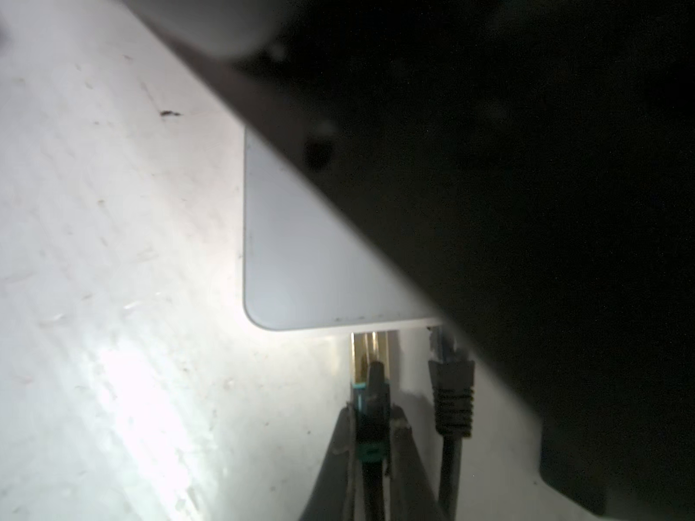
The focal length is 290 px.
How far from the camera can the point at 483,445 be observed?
0.104 m

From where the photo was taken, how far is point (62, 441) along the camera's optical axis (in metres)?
0.090

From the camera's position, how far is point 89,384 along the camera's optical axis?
93 millimetres

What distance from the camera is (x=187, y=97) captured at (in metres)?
0.112

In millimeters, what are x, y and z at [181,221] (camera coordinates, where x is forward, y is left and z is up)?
(105, 56, 13)

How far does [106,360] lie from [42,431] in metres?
0.021

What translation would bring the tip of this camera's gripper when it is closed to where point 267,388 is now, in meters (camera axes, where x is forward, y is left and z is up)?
(0.004, 0.033, 0.010)

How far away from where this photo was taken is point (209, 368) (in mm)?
98

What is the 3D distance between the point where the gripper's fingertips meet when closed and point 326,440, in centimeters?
1.5

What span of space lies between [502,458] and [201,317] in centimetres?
11.6

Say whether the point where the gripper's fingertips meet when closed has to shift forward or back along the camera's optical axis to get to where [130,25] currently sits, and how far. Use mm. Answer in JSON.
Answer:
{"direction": "forward", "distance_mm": 20}

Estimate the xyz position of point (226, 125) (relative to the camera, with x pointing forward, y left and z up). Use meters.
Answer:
(0.113, 0.044, 0.047)

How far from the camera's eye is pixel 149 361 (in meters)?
0.096

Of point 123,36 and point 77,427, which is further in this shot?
point 123,36

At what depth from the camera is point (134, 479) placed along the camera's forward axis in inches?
3.55

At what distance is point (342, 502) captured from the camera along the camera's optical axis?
62 millimetres

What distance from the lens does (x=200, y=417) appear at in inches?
3.74

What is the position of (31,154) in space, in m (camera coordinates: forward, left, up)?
(0.102, 0.100, 0.032)

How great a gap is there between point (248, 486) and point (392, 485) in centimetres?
4.8

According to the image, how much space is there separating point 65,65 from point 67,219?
0.052m

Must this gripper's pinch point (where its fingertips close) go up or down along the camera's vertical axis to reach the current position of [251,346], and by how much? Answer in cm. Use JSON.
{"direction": "up", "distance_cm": 2.3}

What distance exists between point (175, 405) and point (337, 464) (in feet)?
0.181

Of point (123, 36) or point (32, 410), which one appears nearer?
point (32, 410)

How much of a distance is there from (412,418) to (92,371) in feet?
0.331
